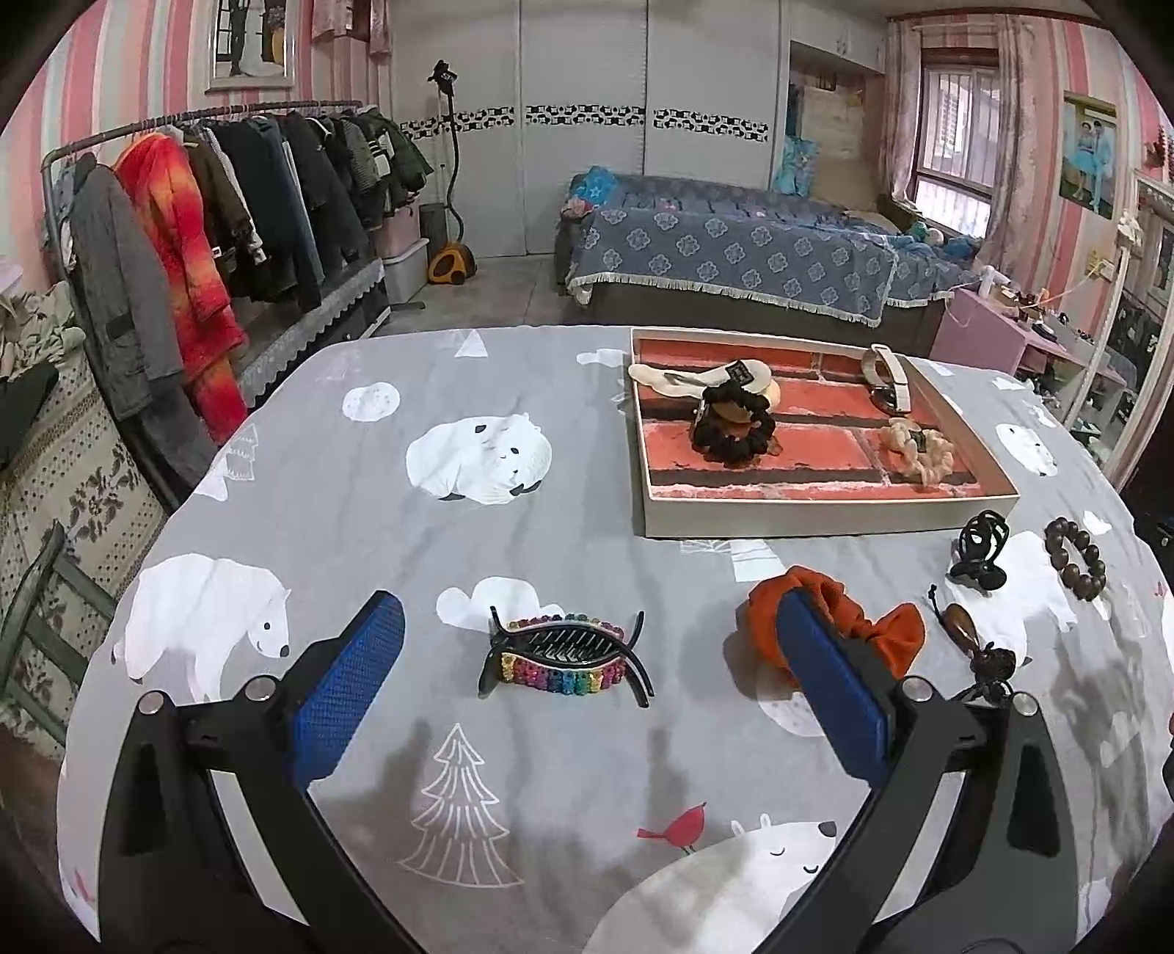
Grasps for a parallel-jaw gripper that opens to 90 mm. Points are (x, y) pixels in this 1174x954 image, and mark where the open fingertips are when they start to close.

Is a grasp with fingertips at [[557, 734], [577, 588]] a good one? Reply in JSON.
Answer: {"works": true}

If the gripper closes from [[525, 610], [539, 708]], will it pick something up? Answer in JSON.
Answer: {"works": true}

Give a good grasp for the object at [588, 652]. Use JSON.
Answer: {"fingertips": [[565, 711], [571, 606]]}

